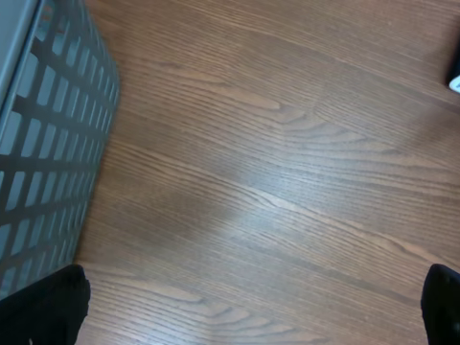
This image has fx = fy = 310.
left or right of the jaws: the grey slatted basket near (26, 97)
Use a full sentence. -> To reach the grey slatted basket near (26, 97), the hand has to go left.
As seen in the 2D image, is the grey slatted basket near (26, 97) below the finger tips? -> No.
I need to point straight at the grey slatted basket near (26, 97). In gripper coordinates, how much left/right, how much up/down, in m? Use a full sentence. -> To line the gripper up with the grey slatted basket near (26, 97) in its own frame, it should move 0.130 metres left and 0.031 metres up.
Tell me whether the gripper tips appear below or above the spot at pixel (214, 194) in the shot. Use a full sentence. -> The gripper tips appear below the spot at pixel (214, 194) in the shot.
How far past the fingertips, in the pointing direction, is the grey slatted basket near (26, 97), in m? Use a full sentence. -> Measured along the approach axis, the fingertips are short of the grey slatted basket near (26, 97) by 0.118 metres.
